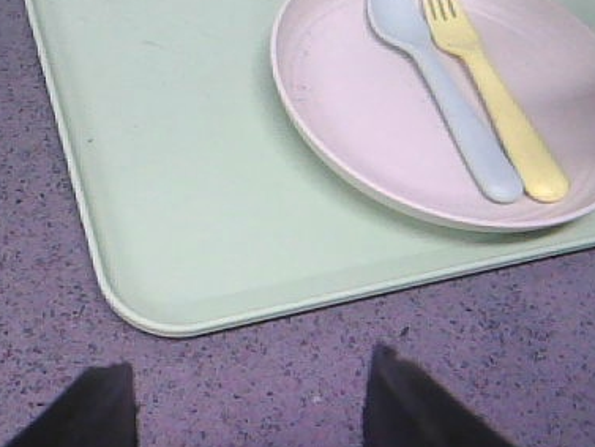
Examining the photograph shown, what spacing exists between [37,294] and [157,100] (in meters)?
0.127

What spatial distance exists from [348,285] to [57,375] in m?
0.133

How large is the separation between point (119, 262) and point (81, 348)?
43 mm

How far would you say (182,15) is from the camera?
44.1 centimetres

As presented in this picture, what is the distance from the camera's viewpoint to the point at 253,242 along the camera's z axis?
358mm

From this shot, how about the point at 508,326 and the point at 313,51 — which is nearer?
the point at 508,326

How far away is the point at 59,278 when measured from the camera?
1.076 feet

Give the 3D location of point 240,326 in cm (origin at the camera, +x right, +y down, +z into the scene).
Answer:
(-2.5, 4.4, 33.3)

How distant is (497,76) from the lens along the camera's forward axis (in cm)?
44.5

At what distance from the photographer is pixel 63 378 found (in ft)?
0.993

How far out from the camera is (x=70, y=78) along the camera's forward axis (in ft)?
1.298

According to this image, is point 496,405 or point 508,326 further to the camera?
point 508,326

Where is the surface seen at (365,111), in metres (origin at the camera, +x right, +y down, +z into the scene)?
(0.036, -0.060, 0.419)

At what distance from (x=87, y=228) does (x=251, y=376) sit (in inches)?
3.72

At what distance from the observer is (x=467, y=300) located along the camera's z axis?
36.5cm

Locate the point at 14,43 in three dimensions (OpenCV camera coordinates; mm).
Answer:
(-150, -95, 404)

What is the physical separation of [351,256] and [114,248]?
0.359 feet

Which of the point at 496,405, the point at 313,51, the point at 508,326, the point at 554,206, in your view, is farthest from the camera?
the point at 313,51

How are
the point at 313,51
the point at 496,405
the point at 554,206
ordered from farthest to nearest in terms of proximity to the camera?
the point at 313,51
the point at 554,206
the point at 496,405

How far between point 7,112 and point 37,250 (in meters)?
0.084

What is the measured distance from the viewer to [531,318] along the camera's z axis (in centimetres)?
36.7

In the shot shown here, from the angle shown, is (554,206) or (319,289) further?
(554,206)

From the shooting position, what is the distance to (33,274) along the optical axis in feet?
1.072
